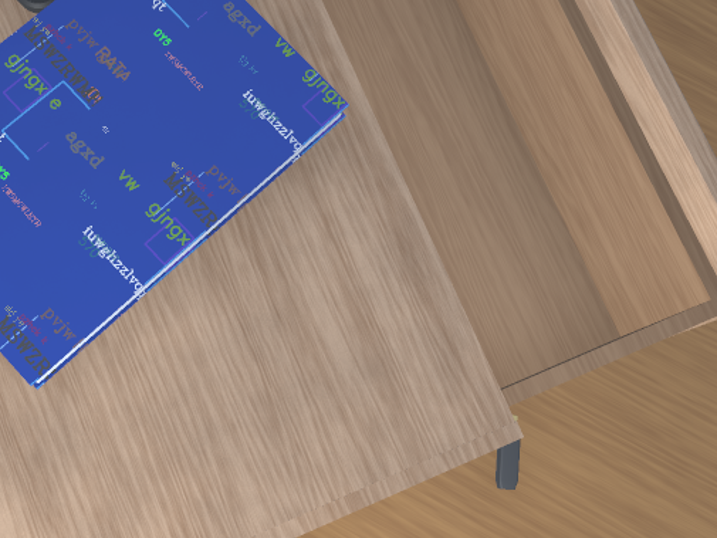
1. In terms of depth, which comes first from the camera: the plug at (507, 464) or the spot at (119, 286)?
the spot at (119, 286)
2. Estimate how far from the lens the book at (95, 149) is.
around 40.8 centimetres
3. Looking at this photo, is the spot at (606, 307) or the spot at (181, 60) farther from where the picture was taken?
the spot at (606, 307)
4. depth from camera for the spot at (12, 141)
around 40.5 centimetres
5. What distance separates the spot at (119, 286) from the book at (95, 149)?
around 5.9 centimetres
